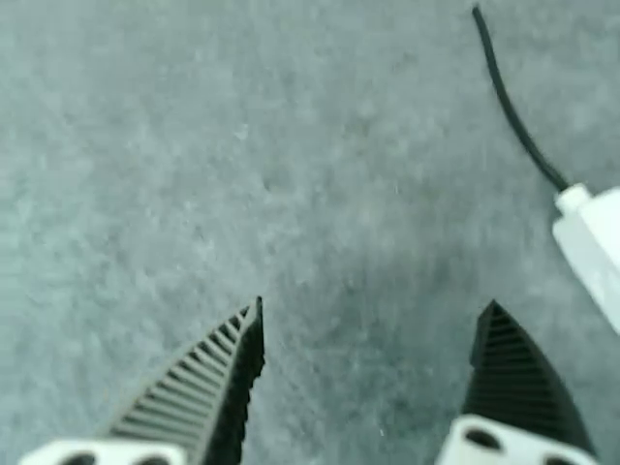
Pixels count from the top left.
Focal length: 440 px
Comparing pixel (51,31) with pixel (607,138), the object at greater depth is pixel (51,31).
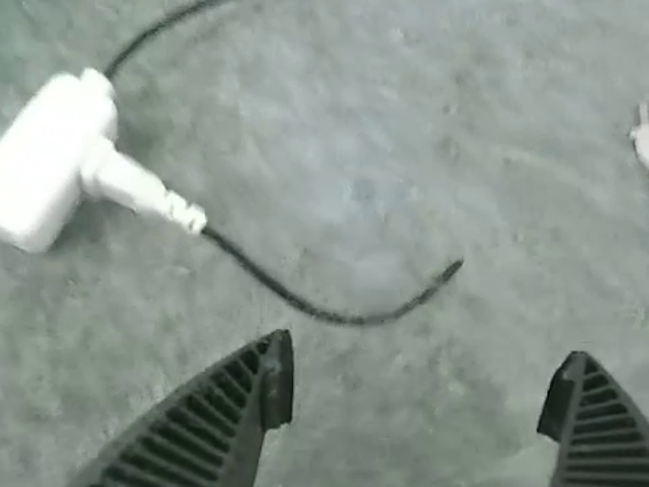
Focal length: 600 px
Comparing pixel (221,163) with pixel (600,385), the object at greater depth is pixel (221,163).
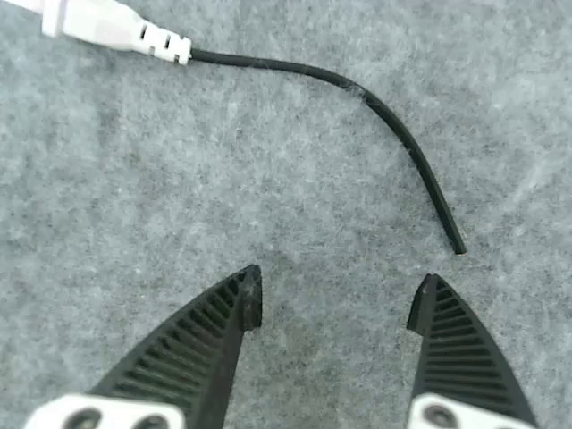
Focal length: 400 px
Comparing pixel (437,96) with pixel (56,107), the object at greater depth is pixel (437,96).
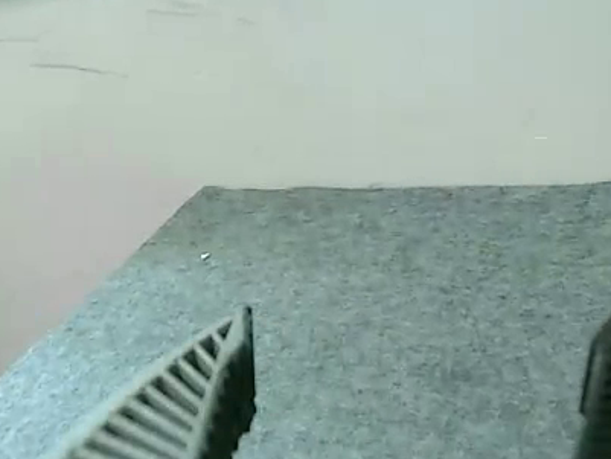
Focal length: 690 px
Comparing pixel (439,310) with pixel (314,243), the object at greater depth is pixel (314,243).
